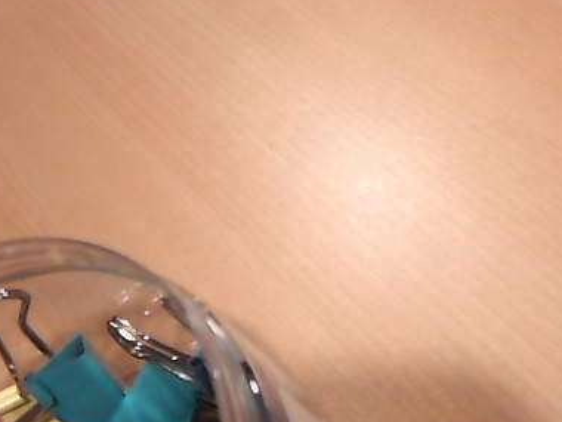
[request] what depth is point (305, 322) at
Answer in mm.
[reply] approx. 171 millimetres
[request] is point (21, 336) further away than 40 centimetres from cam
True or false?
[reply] false
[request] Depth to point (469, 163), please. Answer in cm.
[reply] approx. 17.7 centimetres
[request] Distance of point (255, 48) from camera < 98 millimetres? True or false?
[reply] false
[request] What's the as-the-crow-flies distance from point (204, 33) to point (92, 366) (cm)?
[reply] approx. 13.3 centimetres
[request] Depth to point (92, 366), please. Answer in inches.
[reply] approx. 6.0 inches
